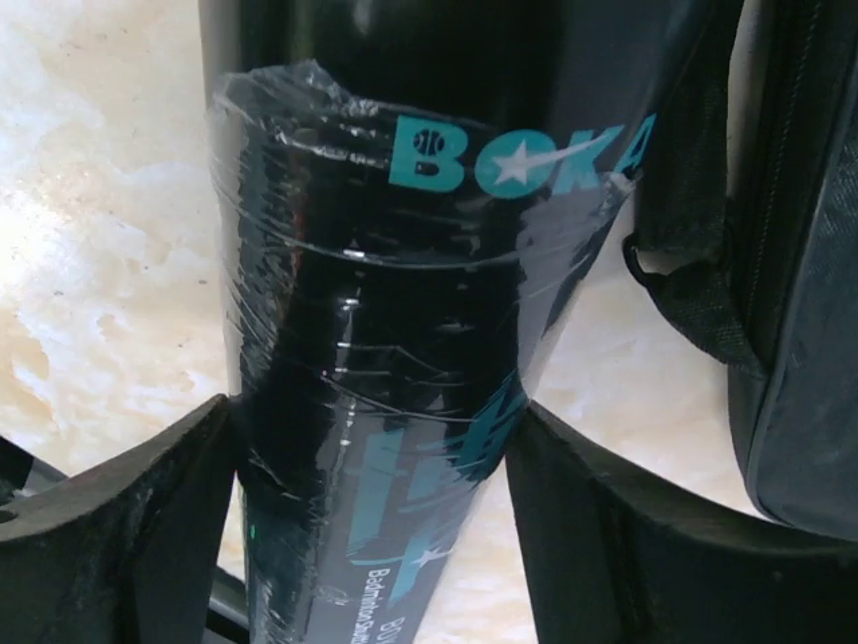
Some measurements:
Input: Looking at the image, is the black strap at (683, 188) situated on the gripper's left or right?
Output: right
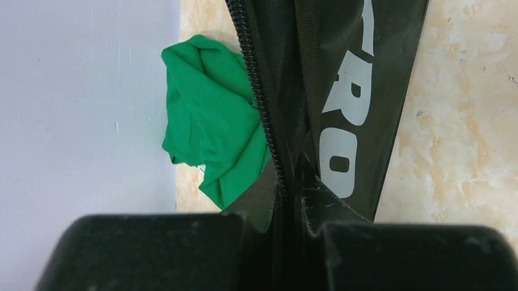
Input: Looking at the image, is the green cloth at (214, 138) situated on the gripper's left or right?
Output: left
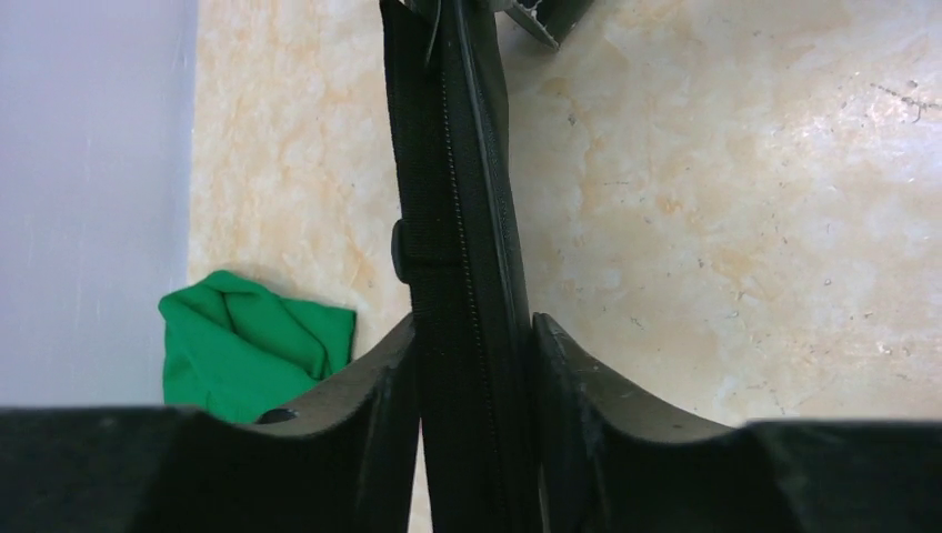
Input: Looking at the image, is the green cloth at (260, 343) situated on the gripper's left or right?
Output: left
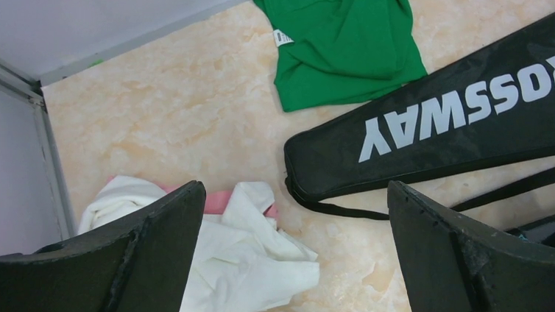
Input: Looking at the image, is the long black bag at (504, 108) situated on the gripper's left or right?
Output: right
